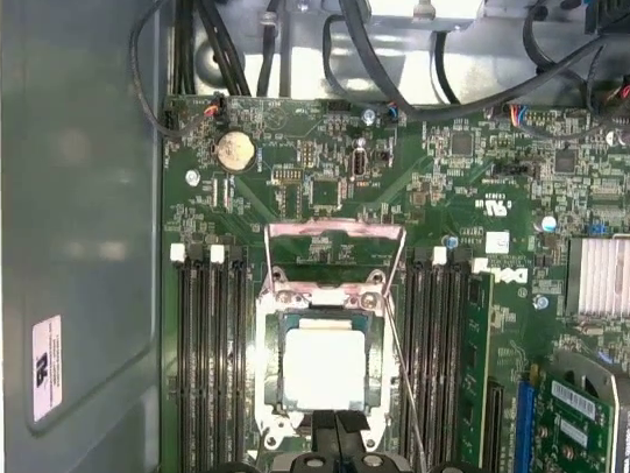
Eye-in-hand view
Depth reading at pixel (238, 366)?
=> approximately 25.5 centimeters
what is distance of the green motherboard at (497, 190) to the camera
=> approximately 25.9 centimeters
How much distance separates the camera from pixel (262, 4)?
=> approximately 26.8 centimeters
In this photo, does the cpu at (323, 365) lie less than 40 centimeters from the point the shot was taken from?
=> yes
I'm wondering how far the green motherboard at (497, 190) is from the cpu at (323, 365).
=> approximately 13.7 centimeters
